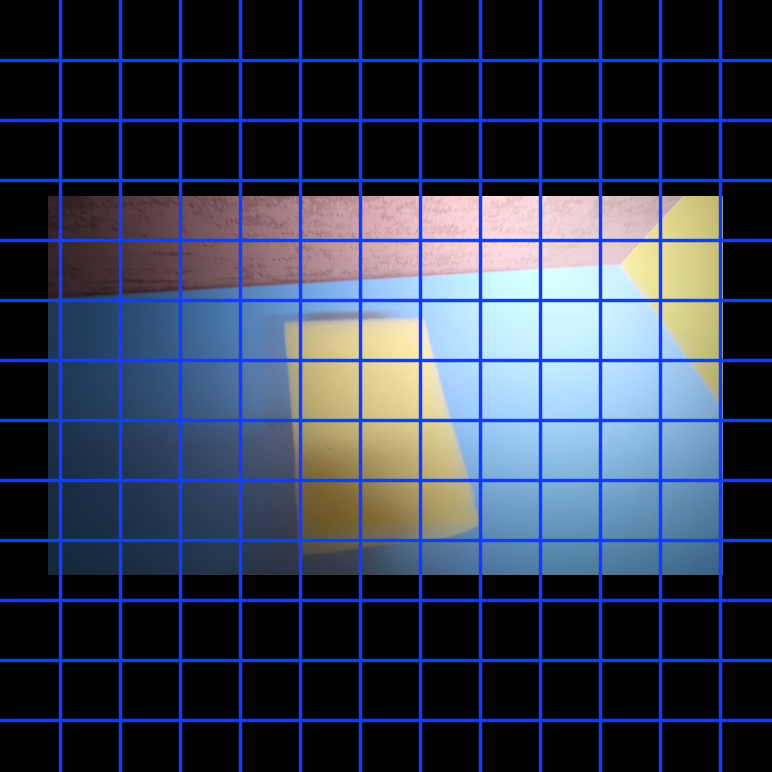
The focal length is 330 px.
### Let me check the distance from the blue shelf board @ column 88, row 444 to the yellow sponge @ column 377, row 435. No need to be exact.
13 centimetres

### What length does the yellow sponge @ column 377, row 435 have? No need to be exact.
10 centimetres

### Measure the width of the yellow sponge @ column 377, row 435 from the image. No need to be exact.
7 centimetres

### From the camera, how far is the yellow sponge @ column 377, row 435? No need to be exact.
14 centimetres

